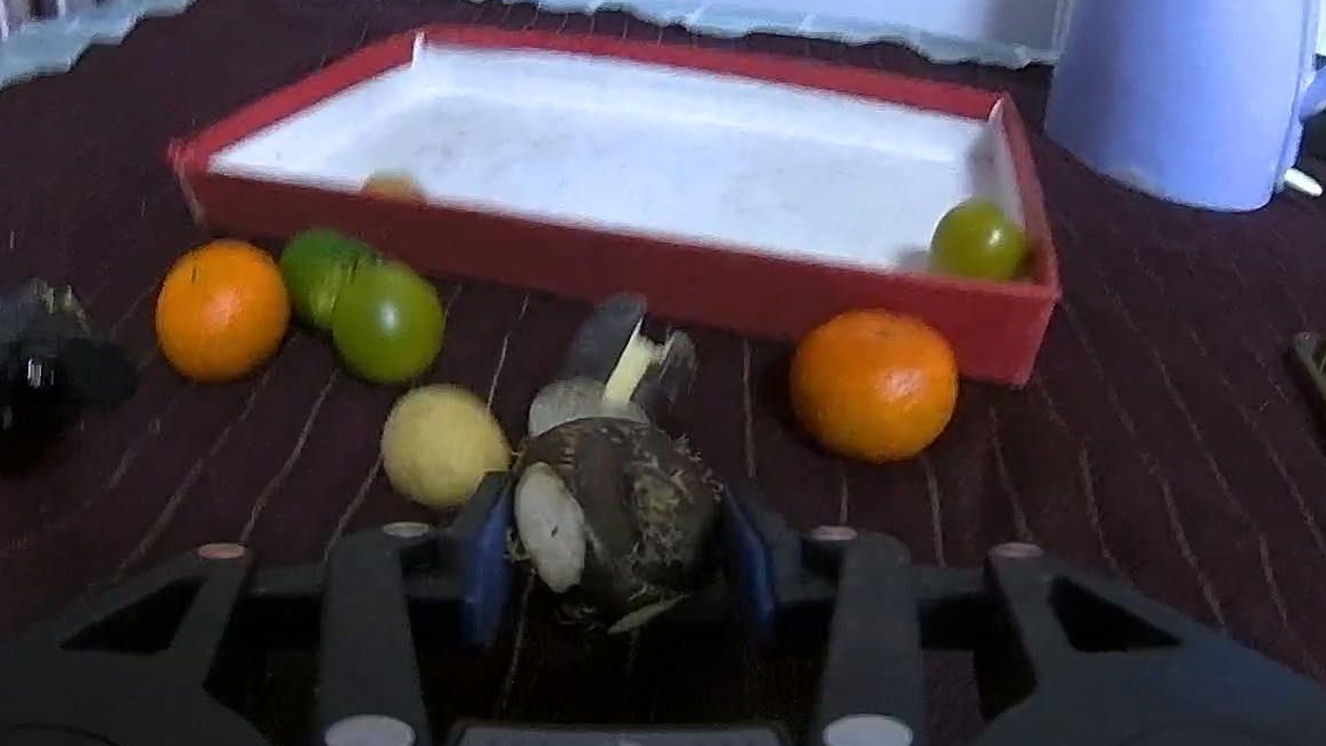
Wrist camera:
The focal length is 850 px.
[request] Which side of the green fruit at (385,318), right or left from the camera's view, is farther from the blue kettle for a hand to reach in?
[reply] left
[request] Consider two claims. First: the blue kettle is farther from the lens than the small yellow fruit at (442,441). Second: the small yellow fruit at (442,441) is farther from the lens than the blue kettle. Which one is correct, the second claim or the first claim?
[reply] the first claim
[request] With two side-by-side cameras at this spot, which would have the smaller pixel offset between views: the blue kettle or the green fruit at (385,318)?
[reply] the blue kettle
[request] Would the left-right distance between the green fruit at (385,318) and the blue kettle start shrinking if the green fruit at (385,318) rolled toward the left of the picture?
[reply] no
